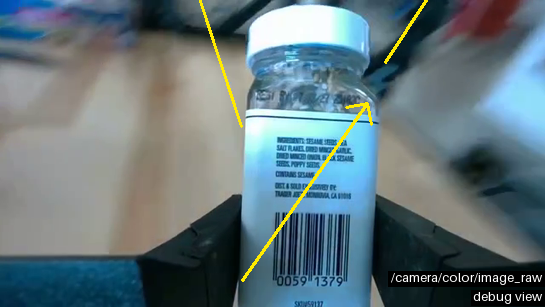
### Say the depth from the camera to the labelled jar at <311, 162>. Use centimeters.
7.7 centimeters.

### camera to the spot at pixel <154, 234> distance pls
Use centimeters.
18.6 centimeters.

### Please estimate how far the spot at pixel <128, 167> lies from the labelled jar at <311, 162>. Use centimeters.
20.0 centimeters.

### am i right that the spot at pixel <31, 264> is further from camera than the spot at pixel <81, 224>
No.

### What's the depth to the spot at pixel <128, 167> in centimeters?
22.8 centimeters.

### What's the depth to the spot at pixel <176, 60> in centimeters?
41.2 centimeters.

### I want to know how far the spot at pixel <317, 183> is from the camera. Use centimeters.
7.7 centimeters.

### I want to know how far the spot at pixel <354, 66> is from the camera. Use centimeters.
8.3 centimeters.

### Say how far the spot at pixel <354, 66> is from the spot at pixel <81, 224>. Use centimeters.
19.5 centimeters.

